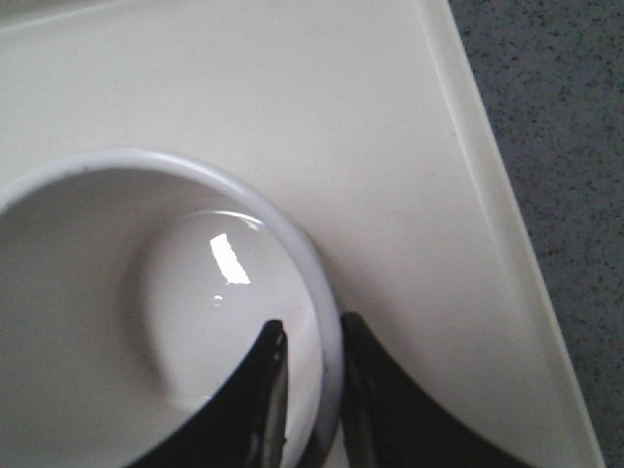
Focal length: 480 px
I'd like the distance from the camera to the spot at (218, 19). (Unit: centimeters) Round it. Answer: Approximately 21 centimeters.
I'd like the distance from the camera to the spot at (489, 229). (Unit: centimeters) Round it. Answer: Approximately 20 centimeters.
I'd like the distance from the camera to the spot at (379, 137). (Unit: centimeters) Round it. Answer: Approximately 20 centimeters.
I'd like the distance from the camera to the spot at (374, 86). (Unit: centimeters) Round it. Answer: Approximately 21 centimeters.
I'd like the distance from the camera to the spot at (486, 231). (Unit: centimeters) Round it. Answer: Approximately 20 centimeters.
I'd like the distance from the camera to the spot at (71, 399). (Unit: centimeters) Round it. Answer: Approximately 15 centimeters.
